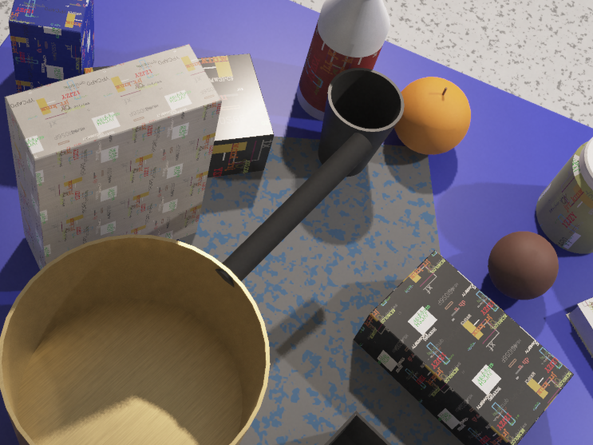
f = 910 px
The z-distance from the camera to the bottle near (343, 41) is 86.0 centimeters.
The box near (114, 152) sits 67.9 centimeters from the camera.
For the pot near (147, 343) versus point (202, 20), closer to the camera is the pot near (147, 343).
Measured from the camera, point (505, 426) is 76.7 centimeters away.
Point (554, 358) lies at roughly 80.7 centimeters from the camera.
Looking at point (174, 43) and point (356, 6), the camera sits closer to point (356, 6).
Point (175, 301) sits 81.8 centimeters from the camera.
